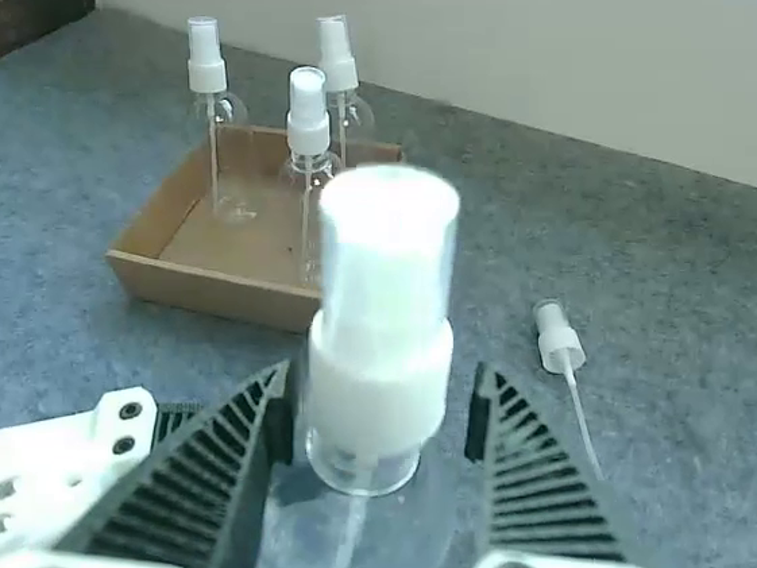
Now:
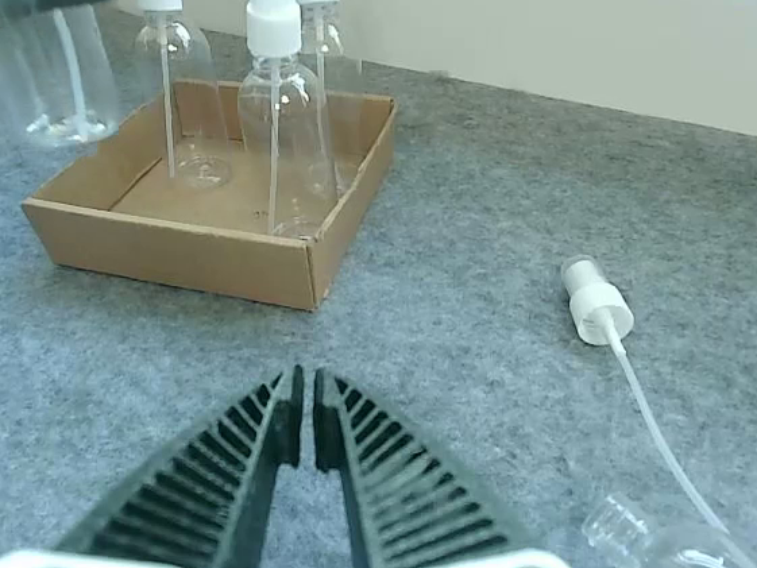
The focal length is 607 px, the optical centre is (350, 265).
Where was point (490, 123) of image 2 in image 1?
[485, 157]
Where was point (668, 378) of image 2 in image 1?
[609, 401]
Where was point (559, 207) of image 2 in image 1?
[538, 244]
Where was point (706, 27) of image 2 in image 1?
[671, 84]
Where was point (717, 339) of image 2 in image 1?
[650, 369]
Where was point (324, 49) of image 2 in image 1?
[345, 123]
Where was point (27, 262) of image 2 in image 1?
[106, 293]
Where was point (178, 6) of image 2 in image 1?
[224, 86]
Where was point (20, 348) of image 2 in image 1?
[113, 371]
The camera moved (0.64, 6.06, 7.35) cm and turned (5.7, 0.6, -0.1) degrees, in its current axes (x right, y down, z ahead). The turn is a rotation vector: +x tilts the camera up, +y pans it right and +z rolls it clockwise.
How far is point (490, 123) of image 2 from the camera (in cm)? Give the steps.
Match in image 1: (485, 157)
Lens distortion: small
With the camera's turn undone = (485, 157) rotated by (-5.7, -0.6, 0.1) degrees = (477, 219)
Parallax in y = 219 - 123 = 96 px
Pixels from centre = 219 - 265 = -46 px
Depth = (focal length * move down - pixels from centre * move ahead) / parallax = (607 * 6.06 - (-46) * 7.35) / 96 = (3678.42 - (-338.1)) / 96 = 4016.52 / 96 = 41.8 cm
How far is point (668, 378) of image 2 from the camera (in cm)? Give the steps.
Match in image 1: (609, 401)
Lens distortion: small
With the camera's turn undone = (609, 401) rotated by (-5.7, -0.6, 0.1) degrees = (608, 466)
Parallax in y = 466 - 378 = 88 px
Pixels from centre = 466 - 265 = 201 px
Depth = (focal length * move down - pixels from centre * move ahead) / parallax = (607 * 6.06 - 201 * 7.35) / 88 = (3678.42 - 1477.35) / 88 = 2201.07 / 88 = 25.0 cm
